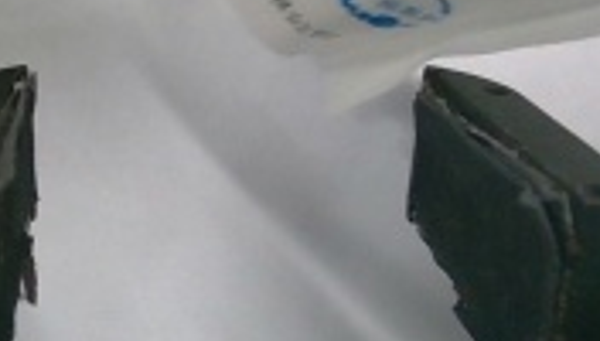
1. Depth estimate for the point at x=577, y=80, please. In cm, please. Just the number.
18.2
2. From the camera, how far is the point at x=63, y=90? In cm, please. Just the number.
21.7
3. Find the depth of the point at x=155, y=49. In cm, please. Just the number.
22.0
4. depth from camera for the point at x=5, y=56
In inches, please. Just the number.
9.2
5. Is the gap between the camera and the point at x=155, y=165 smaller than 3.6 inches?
no
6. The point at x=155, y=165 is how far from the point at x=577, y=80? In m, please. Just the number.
0.103
